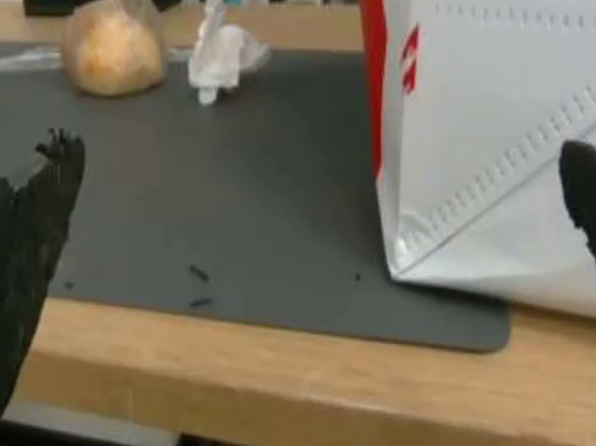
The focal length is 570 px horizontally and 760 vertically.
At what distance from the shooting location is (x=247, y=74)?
1.697ft

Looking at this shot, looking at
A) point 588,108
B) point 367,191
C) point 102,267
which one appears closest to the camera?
point 588,108

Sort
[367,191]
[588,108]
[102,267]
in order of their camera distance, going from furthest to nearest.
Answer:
[367,191] > [102,267] > [588,108]

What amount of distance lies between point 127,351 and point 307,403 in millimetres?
78

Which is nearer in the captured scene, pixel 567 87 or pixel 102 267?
pixel 567 87

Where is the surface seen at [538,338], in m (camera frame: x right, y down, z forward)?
(0.099, 0.035, 0.241)

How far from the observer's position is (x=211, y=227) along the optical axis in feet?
1.044

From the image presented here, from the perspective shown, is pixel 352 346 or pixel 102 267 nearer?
pixel 352 346

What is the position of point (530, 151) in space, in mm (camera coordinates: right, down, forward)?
(92, -22, 227)

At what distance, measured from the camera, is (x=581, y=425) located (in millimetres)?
207

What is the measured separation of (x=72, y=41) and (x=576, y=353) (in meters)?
0.435

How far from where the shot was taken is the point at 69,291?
0.271m

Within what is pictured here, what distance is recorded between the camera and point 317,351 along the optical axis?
23.8 centimetres

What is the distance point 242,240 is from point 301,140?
0.409 ft

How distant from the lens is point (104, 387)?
240mm

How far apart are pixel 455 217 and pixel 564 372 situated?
6.1 cm

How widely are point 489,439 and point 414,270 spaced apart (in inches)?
2.75

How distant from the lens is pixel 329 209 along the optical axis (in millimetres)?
329

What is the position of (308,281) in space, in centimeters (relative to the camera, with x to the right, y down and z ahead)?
(0.5, 2.0, 27.5)

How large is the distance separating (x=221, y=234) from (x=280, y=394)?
10.6cm

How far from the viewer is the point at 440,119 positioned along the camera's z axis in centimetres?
24.2

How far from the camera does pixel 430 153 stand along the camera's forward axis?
0.810ft

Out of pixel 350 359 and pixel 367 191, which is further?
pixel 367 191
